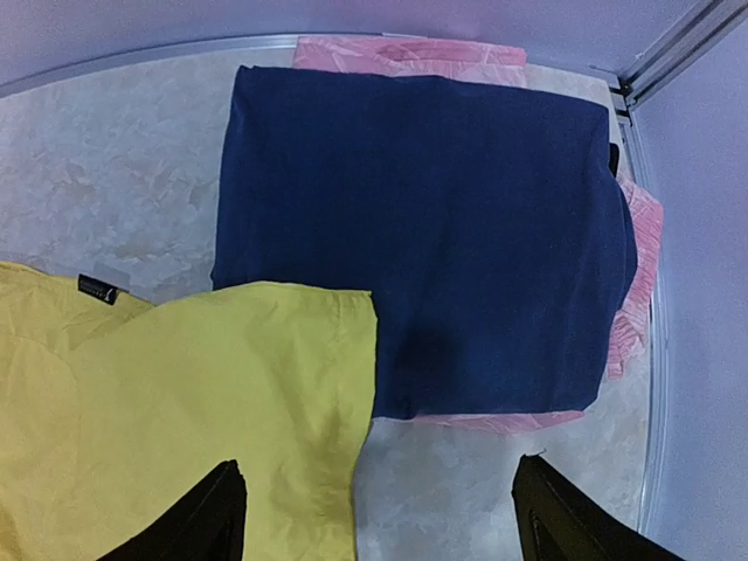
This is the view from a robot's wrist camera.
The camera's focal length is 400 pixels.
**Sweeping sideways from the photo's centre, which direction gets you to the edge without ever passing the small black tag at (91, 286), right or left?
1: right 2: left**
1

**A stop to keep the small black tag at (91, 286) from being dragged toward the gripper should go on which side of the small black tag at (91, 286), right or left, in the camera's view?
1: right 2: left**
1

